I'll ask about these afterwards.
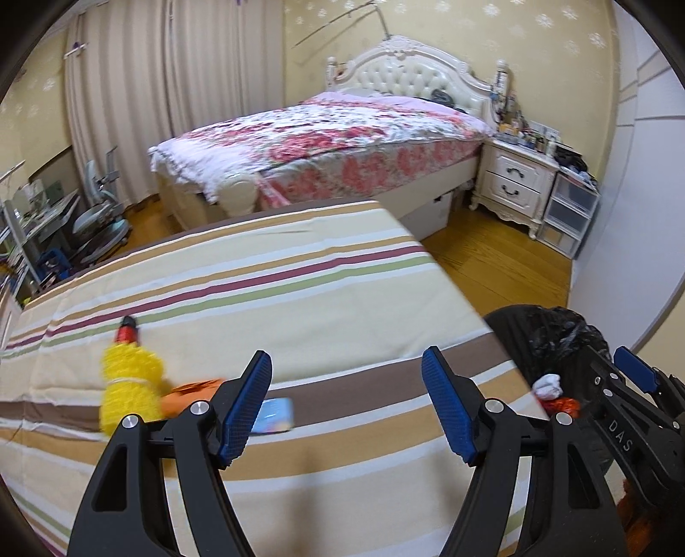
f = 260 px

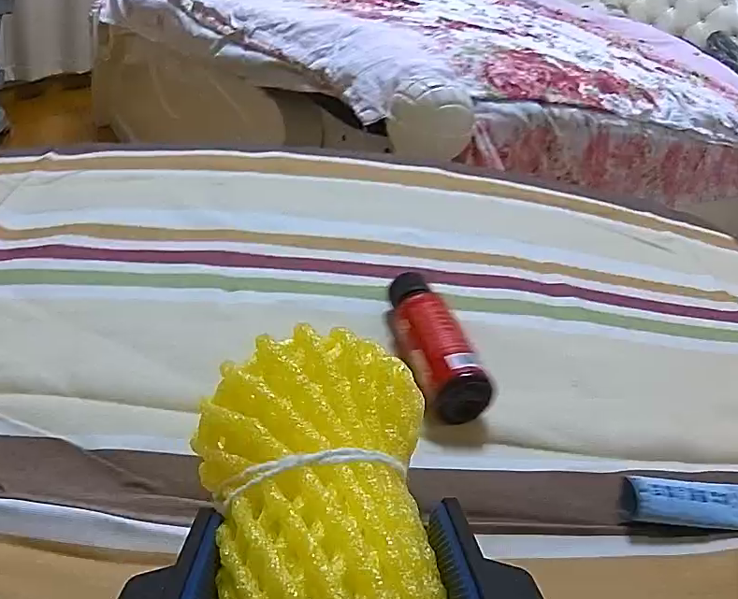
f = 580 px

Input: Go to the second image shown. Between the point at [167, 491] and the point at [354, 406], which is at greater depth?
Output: The point at [167, 491].
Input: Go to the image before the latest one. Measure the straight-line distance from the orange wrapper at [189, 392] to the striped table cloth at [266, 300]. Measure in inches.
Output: Approx. 4.2 in.
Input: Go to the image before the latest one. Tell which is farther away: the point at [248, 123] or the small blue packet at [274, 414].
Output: The point at [248, 123].
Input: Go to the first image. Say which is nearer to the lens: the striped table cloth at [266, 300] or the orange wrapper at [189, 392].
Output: The orange wrapper.
